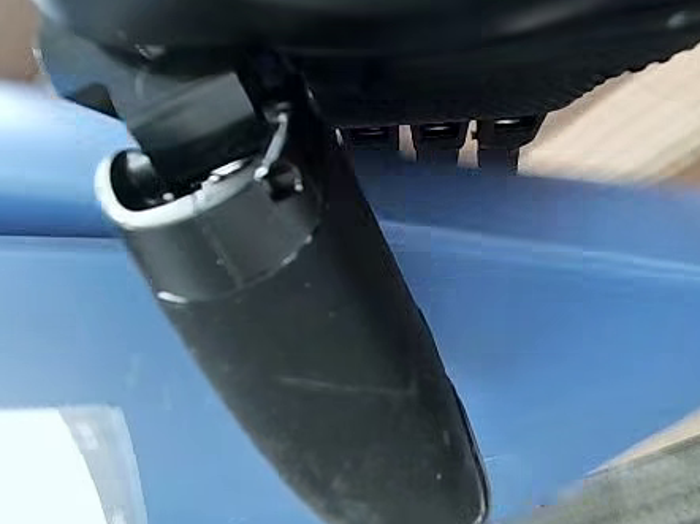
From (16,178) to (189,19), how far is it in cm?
5.8

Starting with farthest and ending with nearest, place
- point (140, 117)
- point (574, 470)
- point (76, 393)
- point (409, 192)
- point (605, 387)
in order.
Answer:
1. point (574, 470)
2. point (605, 387)
3. point (76, 393)
4. point (409, 192)
5. point (140, 117)

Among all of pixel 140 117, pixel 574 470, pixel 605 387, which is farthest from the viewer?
pixel 574 470

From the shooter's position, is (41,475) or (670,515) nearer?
(41,475)

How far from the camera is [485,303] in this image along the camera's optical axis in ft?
0.362

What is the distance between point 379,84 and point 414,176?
0.045 metres

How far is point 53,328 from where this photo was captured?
108mm

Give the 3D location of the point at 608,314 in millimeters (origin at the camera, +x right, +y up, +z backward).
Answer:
(69, -14, -123)

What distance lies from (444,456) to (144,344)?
73 mm

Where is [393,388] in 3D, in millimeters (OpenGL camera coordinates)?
(6, -18, -69)

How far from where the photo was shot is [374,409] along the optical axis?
70 mm

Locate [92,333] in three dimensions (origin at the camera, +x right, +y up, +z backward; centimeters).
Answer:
(-5.6, -1.5, -10.9)

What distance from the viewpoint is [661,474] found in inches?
23.81

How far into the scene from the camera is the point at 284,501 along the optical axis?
179 mm

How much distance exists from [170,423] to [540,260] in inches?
4.23

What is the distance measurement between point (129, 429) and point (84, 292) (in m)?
0.055

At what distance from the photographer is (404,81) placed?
5.9 cm

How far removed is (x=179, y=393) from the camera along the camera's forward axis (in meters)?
0.128

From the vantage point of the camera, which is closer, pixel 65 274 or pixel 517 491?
pixel 65 274

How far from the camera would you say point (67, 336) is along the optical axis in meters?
0.110

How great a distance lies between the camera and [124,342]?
112 millimetres

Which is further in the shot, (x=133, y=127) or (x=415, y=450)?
(x=415, y=450)

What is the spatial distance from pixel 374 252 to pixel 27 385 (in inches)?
4.08
